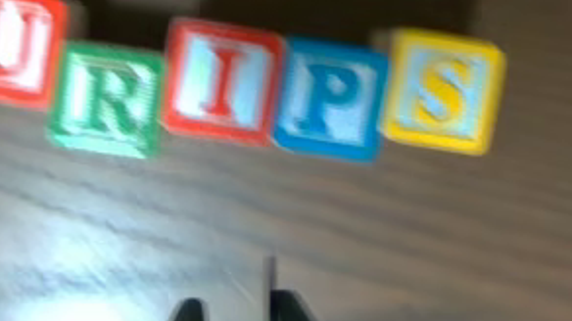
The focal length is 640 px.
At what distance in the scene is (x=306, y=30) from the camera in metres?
0.20

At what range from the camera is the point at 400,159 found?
0.21 m

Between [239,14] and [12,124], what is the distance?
0.08 meters

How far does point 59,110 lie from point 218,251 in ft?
0.24

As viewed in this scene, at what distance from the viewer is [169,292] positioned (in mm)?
212

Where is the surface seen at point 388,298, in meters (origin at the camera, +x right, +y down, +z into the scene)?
(0.034, 0.046, 0.221)

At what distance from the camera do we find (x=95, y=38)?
0.19 meters

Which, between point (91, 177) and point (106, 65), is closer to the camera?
point (106, 65)

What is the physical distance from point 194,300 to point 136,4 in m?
0.12

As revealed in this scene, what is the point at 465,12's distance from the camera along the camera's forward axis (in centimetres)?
20.5

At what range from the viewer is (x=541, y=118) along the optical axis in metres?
0.21

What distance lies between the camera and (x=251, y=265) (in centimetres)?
21.4

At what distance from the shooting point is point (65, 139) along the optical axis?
171mm

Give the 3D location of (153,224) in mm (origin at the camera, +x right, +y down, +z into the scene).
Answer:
(-44, 21, 207)

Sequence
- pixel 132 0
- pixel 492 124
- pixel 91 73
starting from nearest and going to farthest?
pixel 91 73
pixel 132 0
pixel 492 124

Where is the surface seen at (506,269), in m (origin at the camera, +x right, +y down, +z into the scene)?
(0.073, 0.036, 0.223)

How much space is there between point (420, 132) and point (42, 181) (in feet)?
0.39

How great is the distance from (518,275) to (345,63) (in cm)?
10.2

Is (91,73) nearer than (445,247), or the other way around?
(91,73)

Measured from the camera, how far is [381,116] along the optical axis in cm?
17.7

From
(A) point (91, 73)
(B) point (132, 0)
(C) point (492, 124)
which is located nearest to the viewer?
(A) point (91, 73)

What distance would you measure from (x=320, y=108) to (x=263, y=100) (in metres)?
0.02

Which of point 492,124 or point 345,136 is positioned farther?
point 492,124
